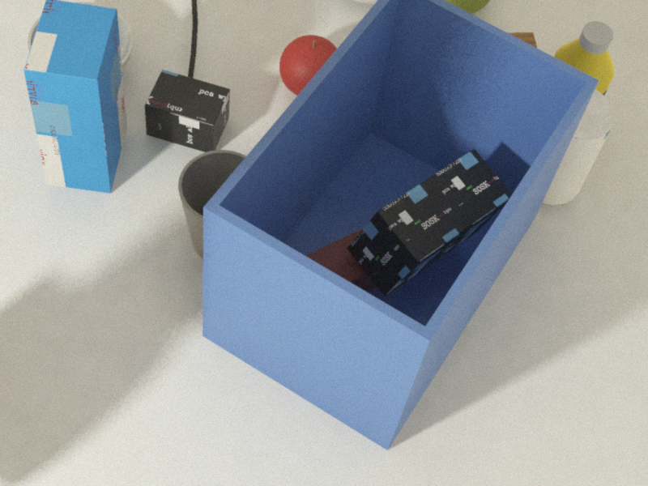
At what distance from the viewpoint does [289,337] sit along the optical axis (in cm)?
96.6

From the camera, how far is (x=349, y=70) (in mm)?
1012

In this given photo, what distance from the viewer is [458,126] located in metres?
1.118

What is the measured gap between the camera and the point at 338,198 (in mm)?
1158

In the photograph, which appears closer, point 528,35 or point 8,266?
point 8,266

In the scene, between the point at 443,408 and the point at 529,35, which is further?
the point at 529,35

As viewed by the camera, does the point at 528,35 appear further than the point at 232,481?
Yes

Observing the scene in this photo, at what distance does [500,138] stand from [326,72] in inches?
8.65

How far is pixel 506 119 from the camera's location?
3.516ft

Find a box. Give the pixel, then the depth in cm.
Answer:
(187, 111), 113.8 cm

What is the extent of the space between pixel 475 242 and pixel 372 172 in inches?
5.07

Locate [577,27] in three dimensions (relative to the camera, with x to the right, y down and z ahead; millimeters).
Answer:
(289, -245, 1312)

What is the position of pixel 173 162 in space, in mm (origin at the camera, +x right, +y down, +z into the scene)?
(-152, -82, 1165)

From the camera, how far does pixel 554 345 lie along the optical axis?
1097 mm

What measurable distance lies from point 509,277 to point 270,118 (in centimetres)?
29.8

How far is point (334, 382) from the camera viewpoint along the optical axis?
983 millimetres

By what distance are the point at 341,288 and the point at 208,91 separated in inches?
14.71

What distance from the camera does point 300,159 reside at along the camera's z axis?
102.0cm
